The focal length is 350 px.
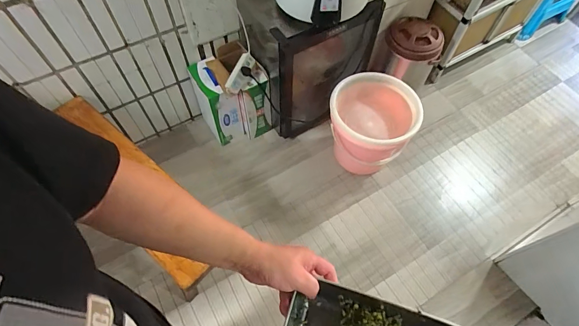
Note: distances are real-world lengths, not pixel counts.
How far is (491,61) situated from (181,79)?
62.52 inches

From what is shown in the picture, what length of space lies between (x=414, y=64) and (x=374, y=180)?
53.0 cm

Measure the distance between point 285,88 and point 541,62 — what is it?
1.455 m

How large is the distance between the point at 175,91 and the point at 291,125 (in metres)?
0.502

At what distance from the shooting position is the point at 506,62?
185.0cm

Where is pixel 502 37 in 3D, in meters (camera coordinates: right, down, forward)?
(1.122, -0.658, 1.826)

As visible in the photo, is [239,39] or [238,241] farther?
[239,39]

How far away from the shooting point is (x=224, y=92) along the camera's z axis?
1.291 meters

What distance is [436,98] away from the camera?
1.730 metres

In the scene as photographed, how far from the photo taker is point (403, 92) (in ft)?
4.351

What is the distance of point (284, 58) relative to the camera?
128.3 centimetres

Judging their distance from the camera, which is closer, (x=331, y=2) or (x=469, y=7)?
(x=331, y=2)

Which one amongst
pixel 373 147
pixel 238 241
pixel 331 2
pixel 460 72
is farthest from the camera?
pixel 460 72

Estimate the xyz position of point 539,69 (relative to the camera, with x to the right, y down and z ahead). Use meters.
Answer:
(1.325, -0.495, 1.840)

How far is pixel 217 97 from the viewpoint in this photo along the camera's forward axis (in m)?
1.327

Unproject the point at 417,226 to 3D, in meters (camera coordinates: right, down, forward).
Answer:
(0.517, 0.258, 1.405)

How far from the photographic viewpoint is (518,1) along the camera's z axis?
163.5cm

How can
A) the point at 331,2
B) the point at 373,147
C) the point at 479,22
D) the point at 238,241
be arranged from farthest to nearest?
the point at 479,22, the point at 373,147, the point at 331,2, the point at 238,241

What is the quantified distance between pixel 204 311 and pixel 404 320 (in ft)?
3.115

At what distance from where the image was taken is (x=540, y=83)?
5.871 ft

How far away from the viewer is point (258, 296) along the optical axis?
1263 mm

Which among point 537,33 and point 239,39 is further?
point 537,33

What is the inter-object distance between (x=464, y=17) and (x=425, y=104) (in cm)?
40.7
